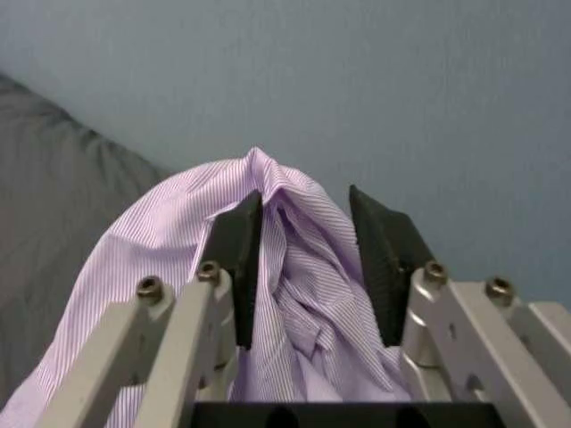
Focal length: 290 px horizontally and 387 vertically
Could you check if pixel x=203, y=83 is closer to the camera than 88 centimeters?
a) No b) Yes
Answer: b
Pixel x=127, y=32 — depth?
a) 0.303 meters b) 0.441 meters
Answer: b
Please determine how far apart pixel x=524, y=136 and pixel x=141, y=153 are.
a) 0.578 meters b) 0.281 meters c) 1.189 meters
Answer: a
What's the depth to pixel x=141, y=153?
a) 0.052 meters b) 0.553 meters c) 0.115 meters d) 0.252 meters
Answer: b
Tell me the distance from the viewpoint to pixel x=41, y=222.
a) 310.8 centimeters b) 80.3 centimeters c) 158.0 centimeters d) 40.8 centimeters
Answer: d
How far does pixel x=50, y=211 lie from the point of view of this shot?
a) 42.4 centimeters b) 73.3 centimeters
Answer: a
